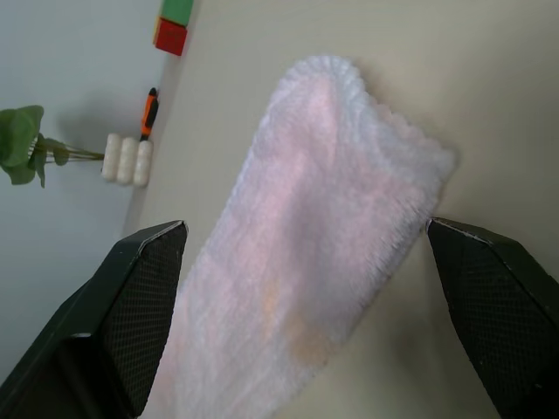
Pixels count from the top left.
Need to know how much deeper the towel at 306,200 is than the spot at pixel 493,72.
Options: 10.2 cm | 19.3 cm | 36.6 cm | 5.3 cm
5.3 cm
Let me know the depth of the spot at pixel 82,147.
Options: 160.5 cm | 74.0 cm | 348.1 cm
74.0 cm
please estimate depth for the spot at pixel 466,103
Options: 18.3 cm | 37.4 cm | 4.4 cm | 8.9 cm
8.9 cm
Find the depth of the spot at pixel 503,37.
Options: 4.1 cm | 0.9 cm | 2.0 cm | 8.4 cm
8.4 cm
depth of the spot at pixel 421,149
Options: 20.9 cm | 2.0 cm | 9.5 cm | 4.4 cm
9.5 cm
